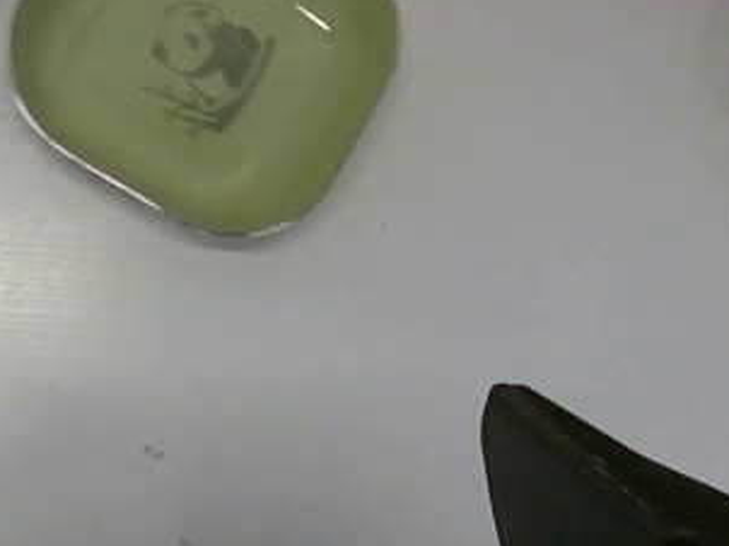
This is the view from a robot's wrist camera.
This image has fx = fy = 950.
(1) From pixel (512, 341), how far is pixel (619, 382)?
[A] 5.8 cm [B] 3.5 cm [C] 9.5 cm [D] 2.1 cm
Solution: [A]
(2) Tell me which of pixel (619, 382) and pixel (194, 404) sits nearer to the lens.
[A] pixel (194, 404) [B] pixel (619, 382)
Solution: [A]
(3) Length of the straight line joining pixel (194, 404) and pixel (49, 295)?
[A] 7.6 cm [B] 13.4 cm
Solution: [A]
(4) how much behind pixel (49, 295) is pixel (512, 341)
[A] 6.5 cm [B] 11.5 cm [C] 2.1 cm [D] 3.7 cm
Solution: [A]
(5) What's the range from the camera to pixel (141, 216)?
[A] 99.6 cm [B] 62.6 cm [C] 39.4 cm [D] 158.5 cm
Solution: [C]
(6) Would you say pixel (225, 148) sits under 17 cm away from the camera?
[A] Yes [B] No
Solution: [B]
